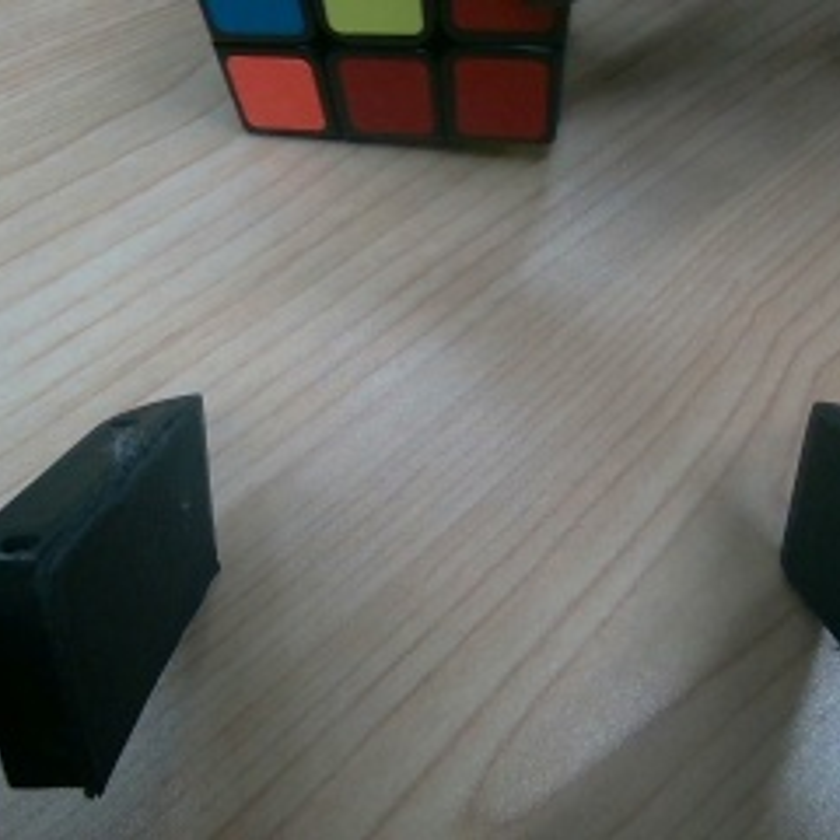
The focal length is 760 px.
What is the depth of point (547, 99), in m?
0.120
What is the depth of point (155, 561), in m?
0.075
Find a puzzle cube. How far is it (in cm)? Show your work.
Location: (386, 64)
Edges: (225, 71), (558, 71)
Size in pixels = 558 - 225 = 333 px
True size ~ 5.4 cm
Distance = focal length * true size / size in pixels = 760 * 5.4 / 333 = 12.3 cm
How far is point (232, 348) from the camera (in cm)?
11.6
